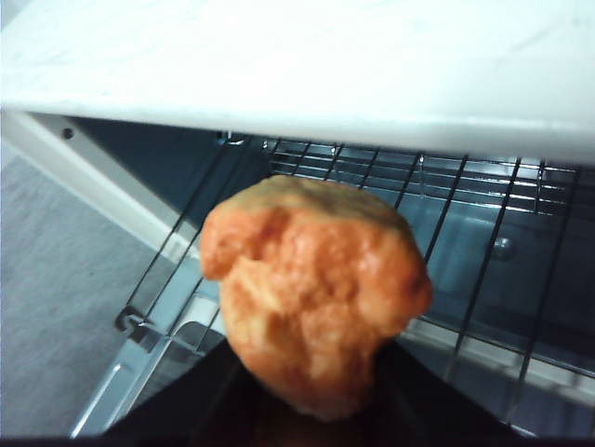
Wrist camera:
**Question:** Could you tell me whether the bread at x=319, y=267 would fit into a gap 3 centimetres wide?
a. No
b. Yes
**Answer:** a. No

